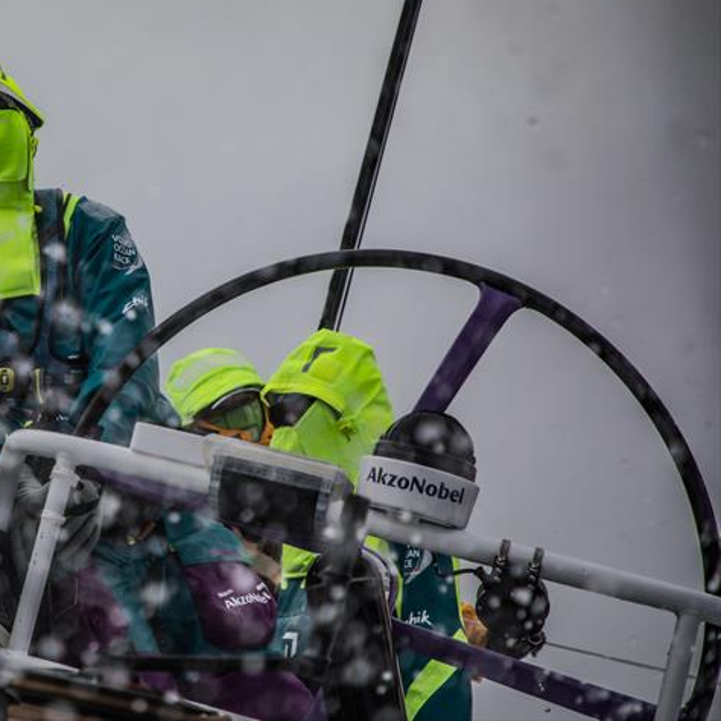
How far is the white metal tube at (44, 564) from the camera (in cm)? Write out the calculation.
Opposite edges: (69, 458), (16, 653)
Real size ≈ 34.7 cm
Apparent size = √((69 - 16)² + (653 - 458)²) = 202 px
Focal length ≈ 8390 px
Distance from the camera = focal length · real size / apparent size = 8390 · 34.7 / 202 = 1441.3 cm
